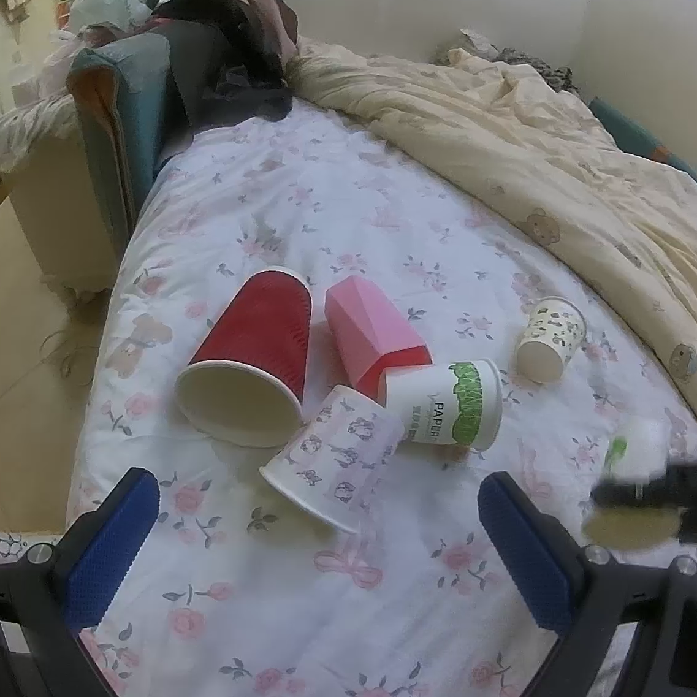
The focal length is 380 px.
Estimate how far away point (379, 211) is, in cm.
46.7
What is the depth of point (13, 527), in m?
0.60
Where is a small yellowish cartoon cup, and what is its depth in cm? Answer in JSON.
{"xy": [550, 336], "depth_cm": 31.4}
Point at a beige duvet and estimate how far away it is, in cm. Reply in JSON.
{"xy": [560, 150], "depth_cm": 63.6}
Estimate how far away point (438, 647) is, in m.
0.20
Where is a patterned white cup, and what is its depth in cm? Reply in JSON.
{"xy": [333, 455], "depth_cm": 20.3}
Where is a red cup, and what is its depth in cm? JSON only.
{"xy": [253, 357], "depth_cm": 22.2}
